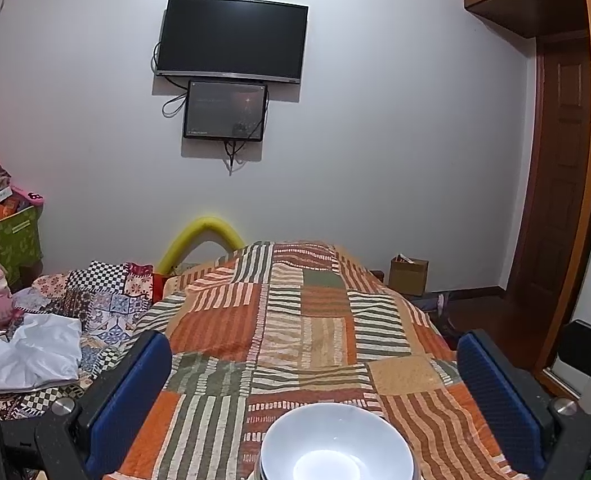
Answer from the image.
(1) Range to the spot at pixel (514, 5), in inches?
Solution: 56.0 in.
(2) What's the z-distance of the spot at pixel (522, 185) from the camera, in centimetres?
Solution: 211.5 cm.
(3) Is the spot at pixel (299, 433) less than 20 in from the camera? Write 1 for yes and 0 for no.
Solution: 1
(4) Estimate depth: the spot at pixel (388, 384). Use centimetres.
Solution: 52.5 cm.
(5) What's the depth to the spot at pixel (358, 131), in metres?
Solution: 1.808 m.
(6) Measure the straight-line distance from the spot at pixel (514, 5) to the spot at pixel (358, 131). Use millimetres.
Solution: 1340 mm.
